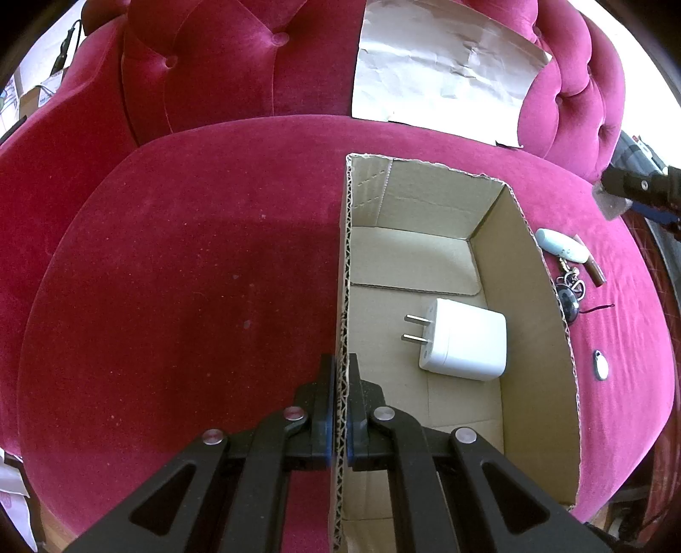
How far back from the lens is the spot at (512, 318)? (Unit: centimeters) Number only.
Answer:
14.5
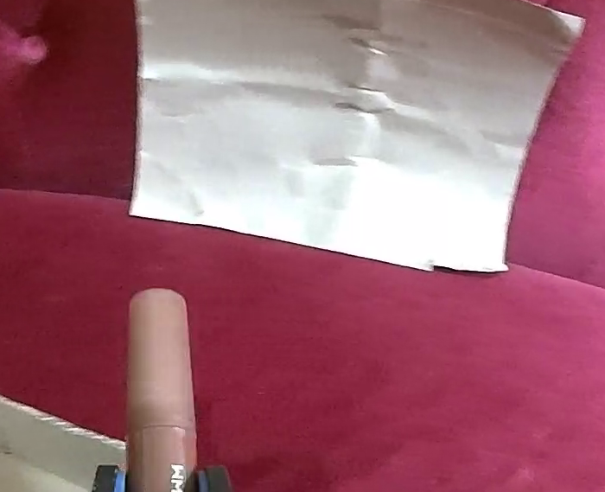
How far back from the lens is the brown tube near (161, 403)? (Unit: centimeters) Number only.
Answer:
12.0
